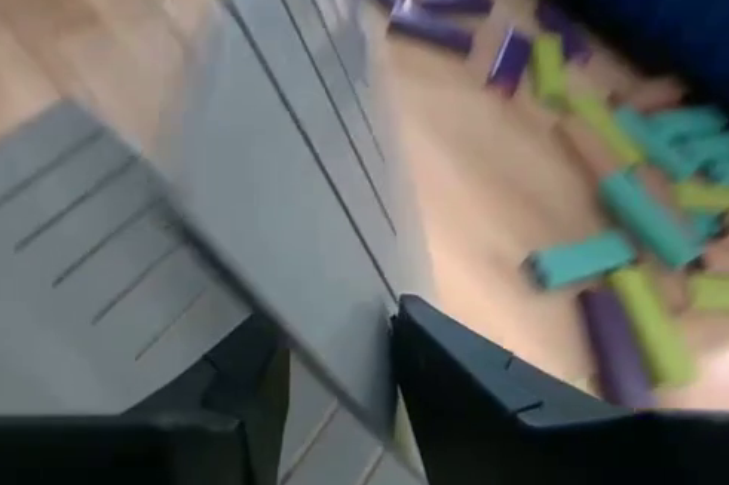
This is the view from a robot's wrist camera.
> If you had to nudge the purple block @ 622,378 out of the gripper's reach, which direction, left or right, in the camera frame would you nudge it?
right
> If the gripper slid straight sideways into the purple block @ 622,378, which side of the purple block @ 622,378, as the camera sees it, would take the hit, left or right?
left
